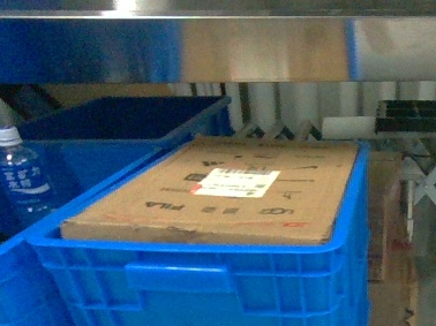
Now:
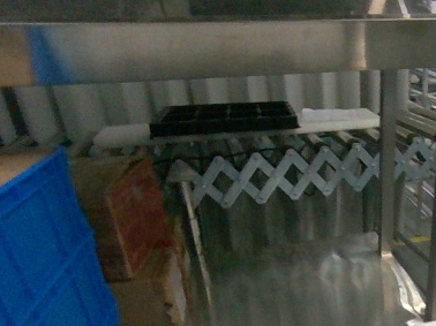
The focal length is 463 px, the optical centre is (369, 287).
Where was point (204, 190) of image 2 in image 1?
[425, 190]
